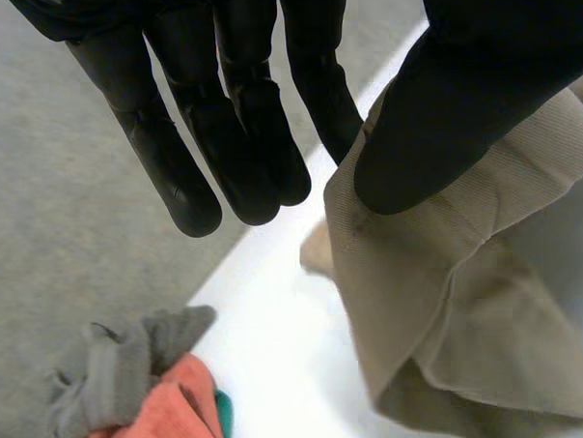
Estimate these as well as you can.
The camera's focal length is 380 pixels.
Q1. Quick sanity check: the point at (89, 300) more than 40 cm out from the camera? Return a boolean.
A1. True

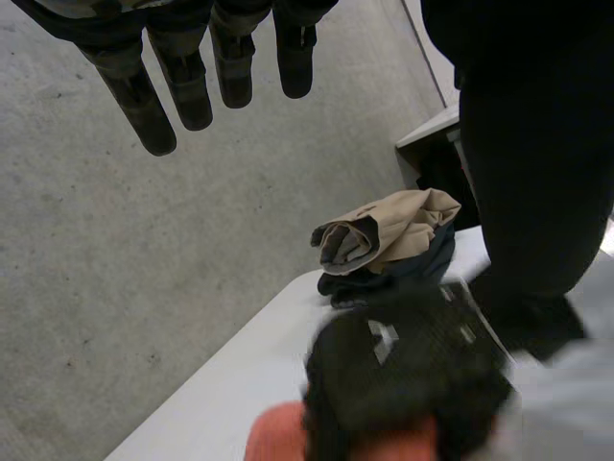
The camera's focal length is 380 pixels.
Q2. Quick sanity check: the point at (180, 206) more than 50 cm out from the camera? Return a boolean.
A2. True

